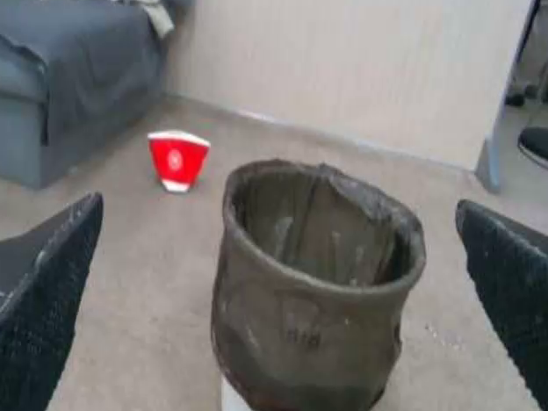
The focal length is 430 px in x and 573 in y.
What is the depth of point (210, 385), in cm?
65.9
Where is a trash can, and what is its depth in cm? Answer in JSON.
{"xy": [320, 263], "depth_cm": 66.7}
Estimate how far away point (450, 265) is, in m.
1.065
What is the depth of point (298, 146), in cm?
151.1
